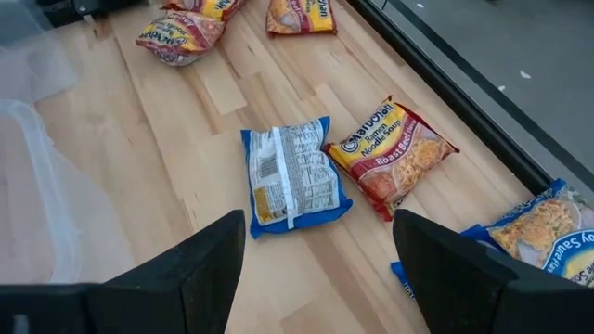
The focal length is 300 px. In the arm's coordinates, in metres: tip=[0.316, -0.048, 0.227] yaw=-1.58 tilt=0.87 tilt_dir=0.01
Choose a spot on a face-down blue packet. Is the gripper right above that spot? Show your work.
Face-down blue packet: pixel (292, 176)
Going straight down, the gripper lands at: (309, 296)
Gap right in the image ≈ -0.017 m
Gap up in the image ≈ 0.118 m
Image right, in the arm's axes = (cos(yaw), sin(yaw)) = (cos(-1.58), sin(-1.58)) = (-0.009, -1.000)
Image up, in the arm's axes = (-sin(yaw), cos(yaw)) = (1.000, -0.009)
Move = gap right * image right + gap up * image up = -0.017 * (-0.009, -1.000) + 0.118 * (1.000, -0.009) = (0.118, 0.016) m
New position = tip + move = (0.316, -0.048) + (0.118, 0.016) = (0.434, -0.032) m
Distance to move = sqrt(0.118^2 + 0.016^2) = 0.119 m
Lined up (within 0.02 m)? 0.119 >= 0.02, so no
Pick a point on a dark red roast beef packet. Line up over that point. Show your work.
Dark red roast beef packet: pixel (394, 152)
Going straight down, the gripper lands at: (309, 296)
Gap right in the image ≈ 0.104 m
Gap up in the image ≈ 0.155 m
Image right, in the arm's axes = (cos(yaw), sin(yaw)) = (cos(-1.58), sin(-1.58)) = (-0.009, -1.000)
Image up, in the arm's axes = (-sin(yaw), cos(yaw)) = (1.000, -0.009)
Move = gap right * image right + gap up * image up = 0.104 * (-0.009, -1.000) + 0.155 * (1.000, -0.009) = (0.154, -0.105) m
New position = tip + move = (0.316, -0.048) + (0.154, -0.105) = (0.470, -0.153) m
Distance to move = sqrt(0.154^2 + (-0.105)^2) = 0.186 m
Lined up before moving (within 0.02 m)? 0.186 >= 0.02, so no
